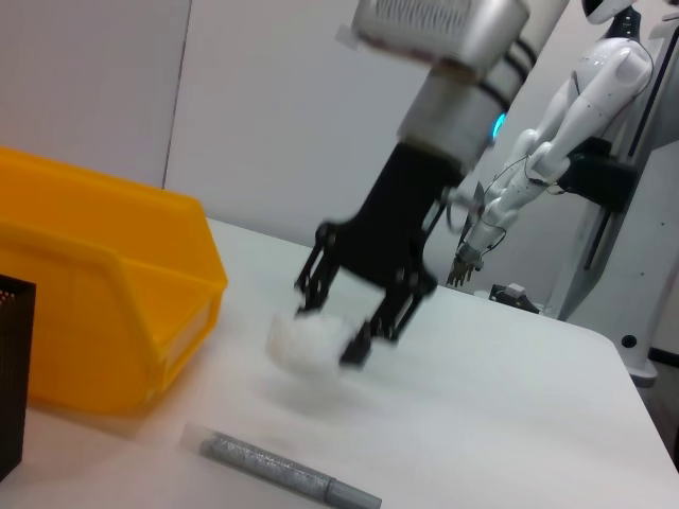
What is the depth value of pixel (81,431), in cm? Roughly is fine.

approximately 40 centimeters

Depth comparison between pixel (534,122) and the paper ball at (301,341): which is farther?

pixel (534,122)

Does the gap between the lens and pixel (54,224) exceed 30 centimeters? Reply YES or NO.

YES

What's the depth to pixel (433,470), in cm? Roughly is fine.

approximately 45 centimeters

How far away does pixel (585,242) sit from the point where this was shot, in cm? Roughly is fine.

approximately 201 centimeters

